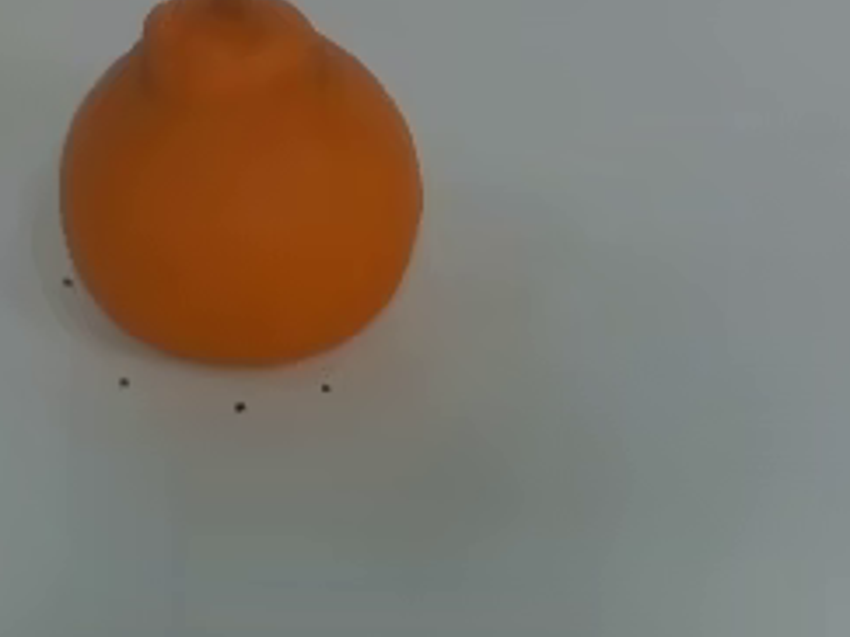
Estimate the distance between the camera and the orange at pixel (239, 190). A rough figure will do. 47 centimeters
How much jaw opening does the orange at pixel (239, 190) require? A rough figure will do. 8 centimeters
